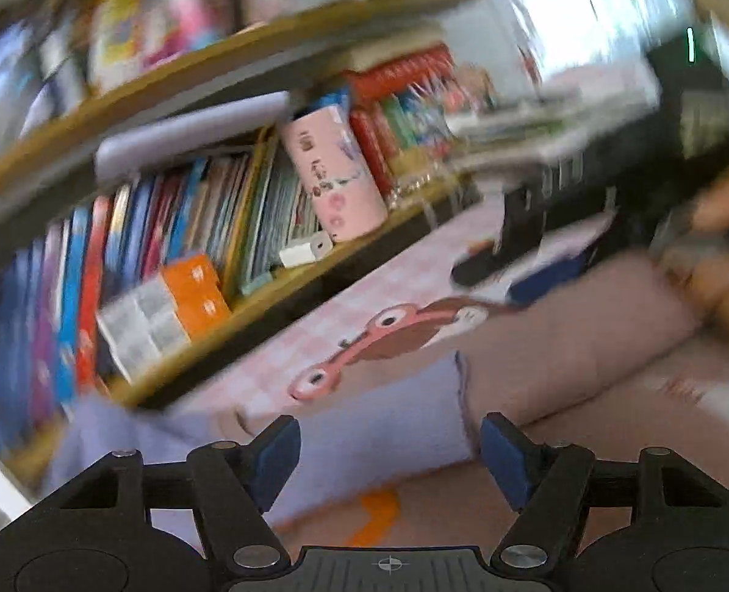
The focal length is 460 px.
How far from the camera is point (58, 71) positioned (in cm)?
37.8

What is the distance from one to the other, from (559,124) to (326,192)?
0.946ft

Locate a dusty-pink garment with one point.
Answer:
(574,356)

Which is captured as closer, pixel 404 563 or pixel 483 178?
pixel 404 563

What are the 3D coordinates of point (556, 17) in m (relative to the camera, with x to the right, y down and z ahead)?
(0.580, -0.879, 1.136)

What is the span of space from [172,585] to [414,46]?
29.67 inches

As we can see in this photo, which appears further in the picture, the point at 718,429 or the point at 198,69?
the point at 198,69

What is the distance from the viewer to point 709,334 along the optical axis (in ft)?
0.705

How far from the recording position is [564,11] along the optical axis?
115.4 cm

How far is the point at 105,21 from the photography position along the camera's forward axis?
421 mm

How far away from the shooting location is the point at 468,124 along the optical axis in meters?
0.618

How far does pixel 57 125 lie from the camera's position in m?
0.366

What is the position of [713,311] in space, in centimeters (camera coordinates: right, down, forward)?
(16.8, 0.6, 17.3)

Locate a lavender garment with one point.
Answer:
(373, 441)

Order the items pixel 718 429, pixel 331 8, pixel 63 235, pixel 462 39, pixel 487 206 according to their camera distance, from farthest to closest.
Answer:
pixel 462 39, pixel 487 206, pixel 331 8, pixel 63 235, pixel 718 429

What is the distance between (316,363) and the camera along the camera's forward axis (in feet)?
1.319

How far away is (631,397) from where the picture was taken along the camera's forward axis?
209 mm

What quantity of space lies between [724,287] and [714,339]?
2.83 inches

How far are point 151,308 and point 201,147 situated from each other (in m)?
0.198
